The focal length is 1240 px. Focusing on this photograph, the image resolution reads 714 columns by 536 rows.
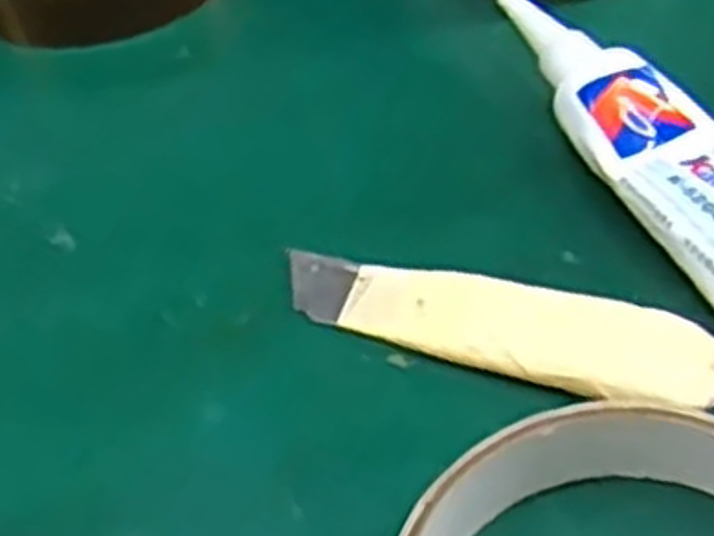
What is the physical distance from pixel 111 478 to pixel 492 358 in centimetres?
8.4

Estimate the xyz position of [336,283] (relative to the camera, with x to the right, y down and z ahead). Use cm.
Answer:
(-0.5, 0.4, 28.9)

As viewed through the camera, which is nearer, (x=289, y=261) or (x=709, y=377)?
(x=709, y=377)

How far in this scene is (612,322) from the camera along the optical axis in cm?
26.2

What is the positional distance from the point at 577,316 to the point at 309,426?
0.062 meters

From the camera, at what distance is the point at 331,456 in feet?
0.854

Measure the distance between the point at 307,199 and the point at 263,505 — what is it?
0.090 meters

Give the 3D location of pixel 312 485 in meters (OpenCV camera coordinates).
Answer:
(-0.009, 0.045, 0.256)

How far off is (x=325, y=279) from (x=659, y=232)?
77 mm

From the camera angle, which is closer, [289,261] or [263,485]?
[263,485]

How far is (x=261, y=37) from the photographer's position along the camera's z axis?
0.369 metres

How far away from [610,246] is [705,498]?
0.224 feet

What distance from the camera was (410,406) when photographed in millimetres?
265

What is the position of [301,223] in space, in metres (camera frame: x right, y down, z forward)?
(-0.014, -0.011, 0.309)

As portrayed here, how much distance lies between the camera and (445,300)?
0.277m

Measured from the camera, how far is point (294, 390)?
0.272m

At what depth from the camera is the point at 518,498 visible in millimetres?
242

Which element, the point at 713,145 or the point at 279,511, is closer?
the point at 279,511

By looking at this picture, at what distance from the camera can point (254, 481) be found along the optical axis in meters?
0.258

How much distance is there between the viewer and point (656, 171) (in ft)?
0.911
